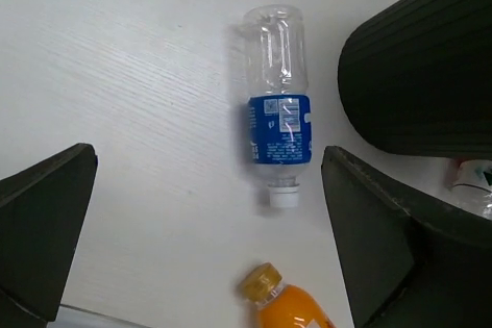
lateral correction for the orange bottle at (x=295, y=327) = Right.
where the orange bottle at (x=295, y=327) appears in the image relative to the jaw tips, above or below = Below.
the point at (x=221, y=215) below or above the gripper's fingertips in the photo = Below.
